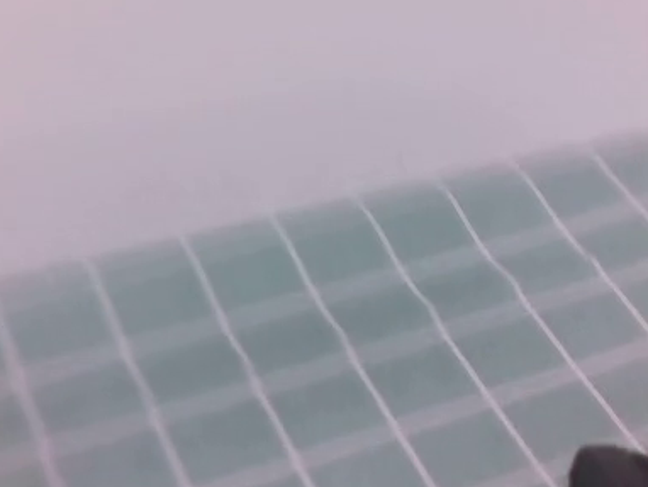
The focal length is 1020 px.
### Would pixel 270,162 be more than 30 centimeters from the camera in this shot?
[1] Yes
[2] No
[1] Yes

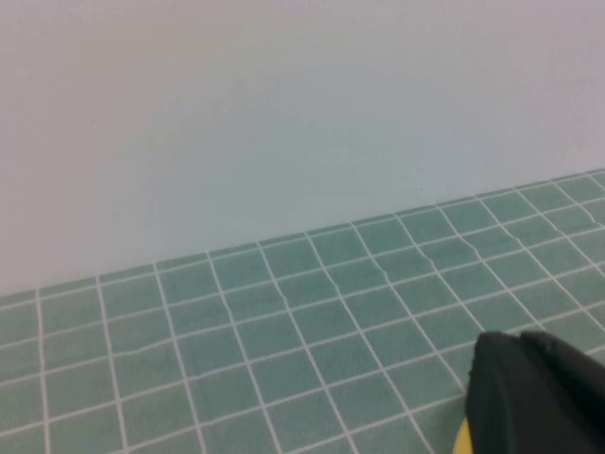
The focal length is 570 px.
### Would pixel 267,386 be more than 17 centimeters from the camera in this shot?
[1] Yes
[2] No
[1] Yes

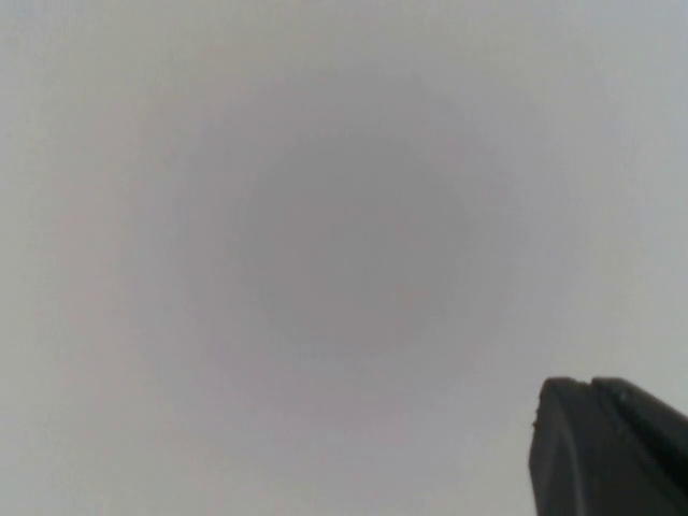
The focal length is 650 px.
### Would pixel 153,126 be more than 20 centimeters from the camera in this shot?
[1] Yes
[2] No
[1] Yes

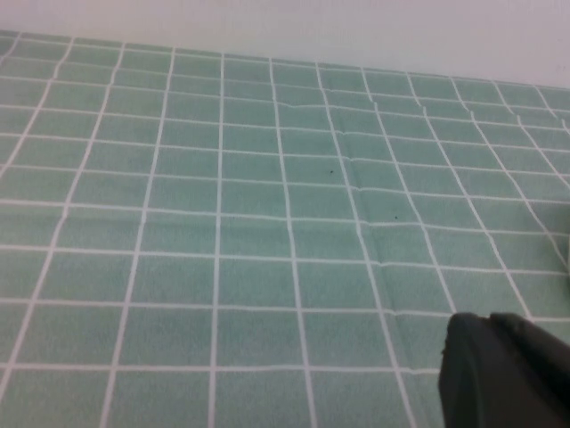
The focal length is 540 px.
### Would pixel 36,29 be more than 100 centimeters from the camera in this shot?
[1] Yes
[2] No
[2] No

